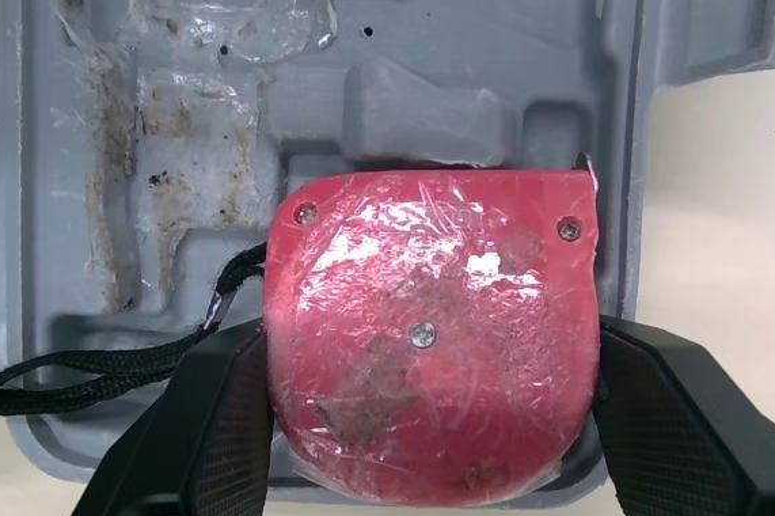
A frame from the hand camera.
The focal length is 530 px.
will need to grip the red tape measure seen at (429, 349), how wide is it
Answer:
Just about 5.4 centimeters.
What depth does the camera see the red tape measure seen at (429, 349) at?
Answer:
Roughly 8.6 centimeters from the viewpoint.
